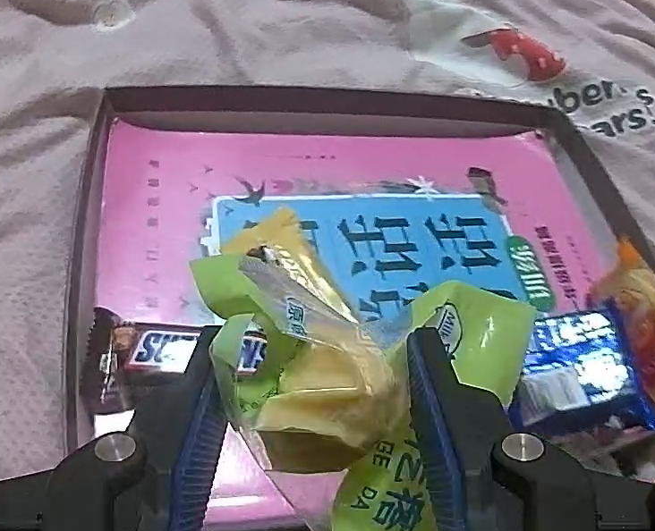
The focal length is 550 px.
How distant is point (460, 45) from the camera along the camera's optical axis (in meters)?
0.405

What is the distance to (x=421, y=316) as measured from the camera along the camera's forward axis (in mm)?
141

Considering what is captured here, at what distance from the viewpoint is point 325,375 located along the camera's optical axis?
0.108m

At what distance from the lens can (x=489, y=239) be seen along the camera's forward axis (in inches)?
12.13

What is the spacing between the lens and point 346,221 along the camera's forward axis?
29.4cm

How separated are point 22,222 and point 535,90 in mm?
374

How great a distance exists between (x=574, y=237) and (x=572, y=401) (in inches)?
5.36

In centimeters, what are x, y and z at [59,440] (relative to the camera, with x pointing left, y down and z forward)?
(10.4, 7.1, 19.1)

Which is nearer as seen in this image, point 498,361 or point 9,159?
point 498,361

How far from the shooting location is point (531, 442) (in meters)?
0.080

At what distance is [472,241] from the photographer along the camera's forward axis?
0.305 metres

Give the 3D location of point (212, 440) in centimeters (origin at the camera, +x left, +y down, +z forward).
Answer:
(2.1, 3.3, 9.7)

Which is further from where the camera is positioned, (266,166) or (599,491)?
(266,166)

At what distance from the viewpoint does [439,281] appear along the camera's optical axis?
28.3 centimetres

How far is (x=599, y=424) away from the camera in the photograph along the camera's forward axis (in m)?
0.220

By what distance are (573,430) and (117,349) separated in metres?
0.197

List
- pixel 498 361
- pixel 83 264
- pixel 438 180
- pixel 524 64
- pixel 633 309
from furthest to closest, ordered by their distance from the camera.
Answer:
pixel 524 64 > pixel 438 180 > pixel 633 309 > pixel 83 264 > pixel 498 361

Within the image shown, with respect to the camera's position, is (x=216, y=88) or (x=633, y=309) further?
(x=216, y=88)

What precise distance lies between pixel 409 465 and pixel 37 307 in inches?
7.07

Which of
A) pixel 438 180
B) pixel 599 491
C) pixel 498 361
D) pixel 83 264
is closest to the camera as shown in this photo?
pixel 599 491

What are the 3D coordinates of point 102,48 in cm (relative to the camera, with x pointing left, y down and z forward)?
(15.3, -14.3, 32.9)

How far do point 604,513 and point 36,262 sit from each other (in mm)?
244

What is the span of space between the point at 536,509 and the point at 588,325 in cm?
19.7
